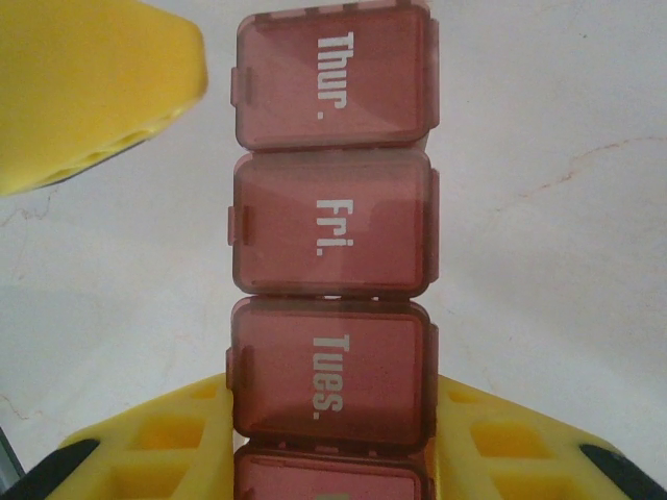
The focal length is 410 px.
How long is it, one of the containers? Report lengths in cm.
4.0 cm.
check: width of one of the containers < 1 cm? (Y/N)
N.
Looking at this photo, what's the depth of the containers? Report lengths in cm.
7.6 cm.
